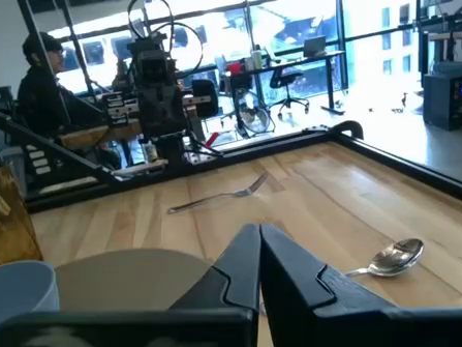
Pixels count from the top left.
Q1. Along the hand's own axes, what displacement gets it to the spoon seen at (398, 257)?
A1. Right 15.5 centimeters, down 13.1 centimeters and forward 19.6 centimeters.

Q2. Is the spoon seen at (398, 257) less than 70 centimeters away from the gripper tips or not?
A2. Yes.

